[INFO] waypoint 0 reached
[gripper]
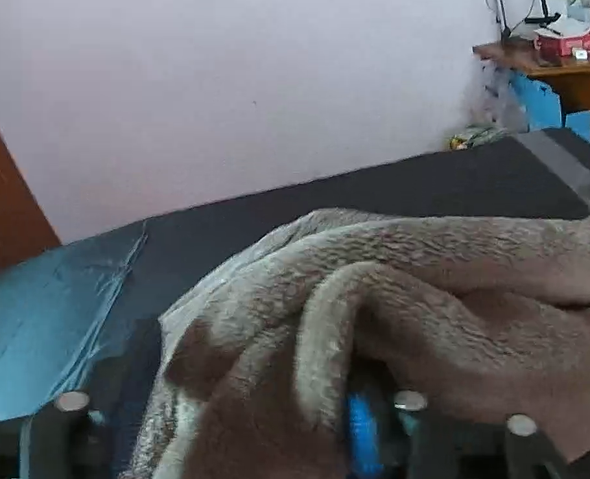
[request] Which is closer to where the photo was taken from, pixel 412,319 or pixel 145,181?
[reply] Pixel 412,319 is nearer the lens.
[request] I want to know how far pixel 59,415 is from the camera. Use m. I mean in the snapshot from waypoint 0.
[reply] Roughly 0.07 m from the viewpoint.
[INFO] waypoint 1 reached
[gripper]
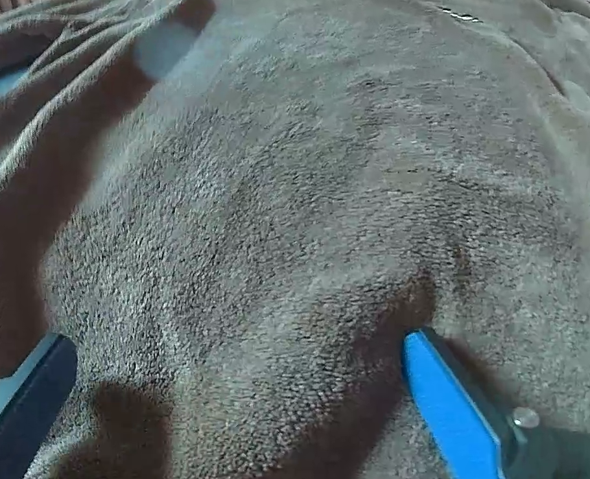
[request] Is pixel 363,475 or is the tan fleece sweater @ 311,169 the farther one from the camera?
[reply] Farther: the tan fleece sweater @ 311,169
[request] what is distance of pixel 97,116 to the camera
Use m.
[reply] Its depth is about 0.19 m.
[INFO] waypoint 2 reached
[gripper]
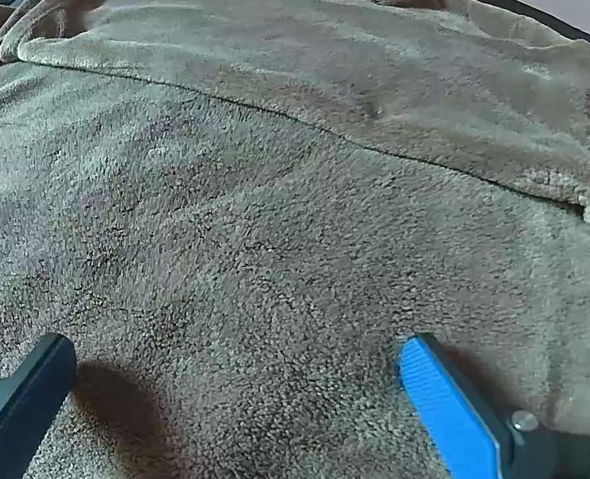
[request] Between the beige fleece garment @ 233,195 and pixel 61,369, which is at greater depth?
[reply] I think the beige fleece garment @ 233,195.
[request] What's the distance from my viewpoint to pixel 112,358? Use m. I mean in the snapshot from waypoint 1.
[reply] Somewhere near 0.11 m.
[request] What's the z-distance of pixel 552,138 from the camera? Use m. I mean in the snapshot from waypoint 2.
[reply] Approximately 0.18 m.
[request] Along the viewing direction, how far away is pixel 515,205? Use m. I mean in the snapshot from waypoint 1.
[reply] Around 0.14 m.
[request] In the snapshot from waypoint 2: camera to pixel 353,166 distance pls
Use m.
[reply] It's roughly 0.17 m from the lens.
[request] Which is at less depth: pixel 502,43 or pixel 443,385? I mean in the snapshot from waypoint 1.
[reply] Pixel 443,385, I think.
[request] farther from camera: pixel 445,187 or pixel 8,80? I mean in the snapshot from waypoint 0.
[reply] Pixel 8,80 is further away.
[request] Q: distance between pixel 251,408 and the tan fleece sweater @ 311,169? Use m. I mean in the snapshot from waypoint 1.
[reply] Approximately 0.10 m.
